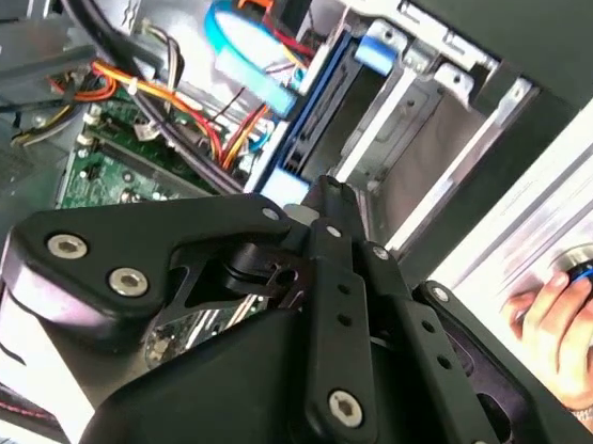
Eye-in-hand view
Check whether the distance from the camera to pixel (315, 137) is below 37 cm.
Yes.
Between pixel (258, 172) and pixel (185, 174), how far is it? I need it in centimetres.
From pixel (185, 174) to pixel (258, 172) it is 13.7 cm.
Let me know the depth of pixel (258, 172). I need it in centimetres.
Seen from the camera, pixel (258, 172) lies at a depth of 22.7 cm.
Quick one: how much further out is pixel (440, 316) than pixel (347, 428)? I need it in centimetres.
Measured from the camera, pixel (440, 316) sits behind pixel (347, 428) by 5.2 cm.
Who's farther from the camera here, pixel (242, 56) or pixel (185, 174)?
Of pixel (242, 56) and pixel (185, 174), the one farther from the camera is pixel (185, 174).
